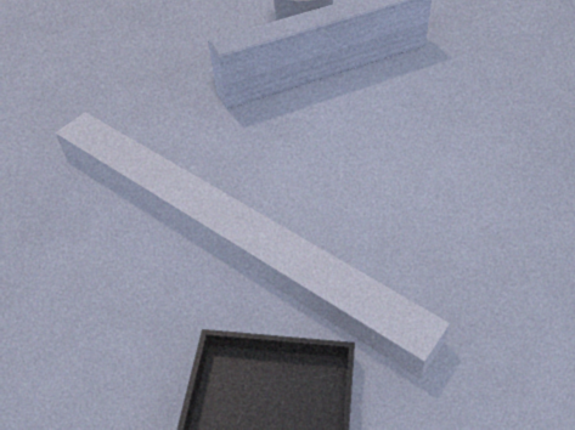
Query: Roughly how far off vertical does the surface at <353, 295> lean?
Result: around 90 deg
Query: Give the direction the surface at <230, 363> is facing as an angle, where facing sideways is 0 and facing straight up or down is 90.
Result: around 90 deg
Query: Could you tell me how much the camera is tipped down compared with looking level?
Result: around 50 deg
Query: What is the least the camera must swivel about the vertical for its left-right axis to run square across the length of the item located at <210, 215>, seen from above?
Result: around 49 deg
